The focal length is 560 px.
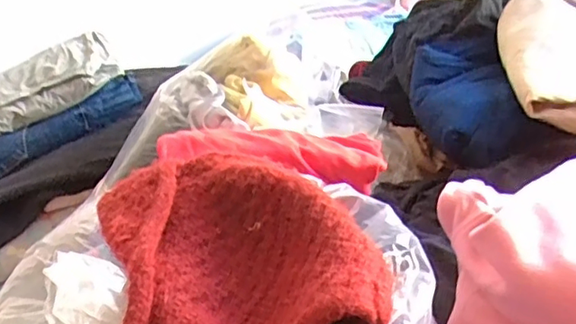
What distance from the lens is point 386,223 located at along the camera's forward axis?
1.634ft

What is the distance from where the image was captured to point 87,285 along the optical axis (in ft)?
1.282

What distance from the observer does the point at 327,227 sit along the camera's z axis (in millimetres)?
433

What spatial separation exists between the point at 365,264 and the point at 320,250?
38 millimetres

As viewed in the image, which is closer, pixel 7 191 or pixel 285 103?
pixel 285 103

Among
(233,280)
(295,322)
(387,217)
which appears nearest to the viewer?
(295,322)

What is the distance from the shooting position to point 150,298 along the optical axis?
41.0 cm

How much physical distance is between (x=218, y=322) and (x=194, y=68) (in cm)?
44.0

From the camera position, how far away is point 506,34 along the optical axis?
30.10 inches

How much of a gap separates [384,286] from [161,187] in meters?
0.207

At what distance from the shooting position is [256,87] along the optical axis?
742 millimetres

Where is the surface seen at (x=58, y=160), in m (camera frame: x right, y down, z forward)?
(-0.361, -0.002, 0.870)

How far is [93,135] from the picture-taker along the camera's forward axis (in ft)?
3.060

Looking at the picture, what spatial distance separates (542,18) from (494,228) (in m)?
0.391

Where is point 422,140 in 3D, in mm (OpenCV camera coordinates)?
(199, -32, 854)

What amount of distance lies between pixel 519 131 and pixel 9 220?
2.414ft

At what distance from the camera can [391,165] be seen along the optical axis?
2.779 ft

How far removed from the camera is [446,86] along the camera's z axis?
769mm

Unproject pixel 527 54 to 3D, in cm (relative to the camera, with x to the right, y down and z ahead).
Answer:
(29.1, -13.0, 71.2)

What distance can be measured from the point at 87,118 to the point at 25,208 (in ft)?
0.581

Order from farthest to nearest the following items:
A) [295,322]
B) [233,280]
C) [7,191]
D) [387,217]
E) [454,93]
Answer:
[7,191] > [454,93] > [387,217] > [233,280] > [295,322]

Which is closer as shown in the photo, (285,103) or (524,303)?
(524,303)

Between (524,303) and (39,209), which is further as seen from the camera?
(39,209)
